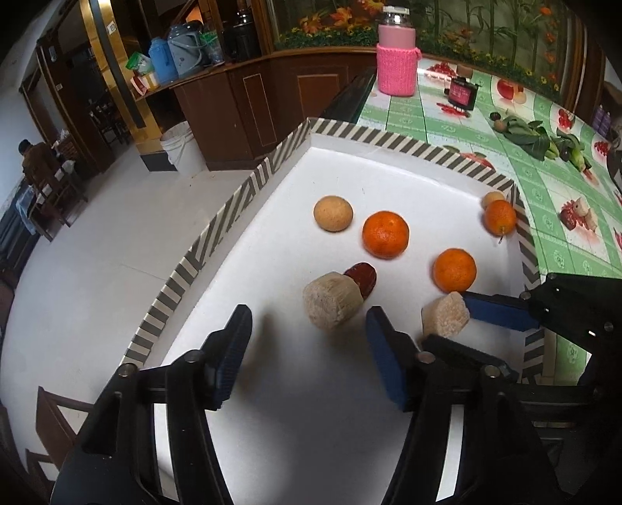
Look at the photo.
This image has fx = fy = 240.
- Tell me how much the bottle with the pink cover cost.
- I can't tell what the bottle cost, since no price can be seen in the photo.
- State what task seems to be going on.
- Robot grippers appear to be picking up or sorting pieces of food in a shallow tray.
- What depth does the camera see the dark red date near [364, 274] at? Reply in plain English.
- From the lens, the dark red date near [364, 274] is about 0.140 meters away.
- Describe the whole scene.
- Dark gripper fingers reach over a white tray with a striped rim, which holds several small round fruits and pale chunks. Beside it is a green checked tablecloth with a pink-covered bottle, a dark jar and some leafy produce. In the background are wooden furniture, a pale floor and a person sitting on a chair.
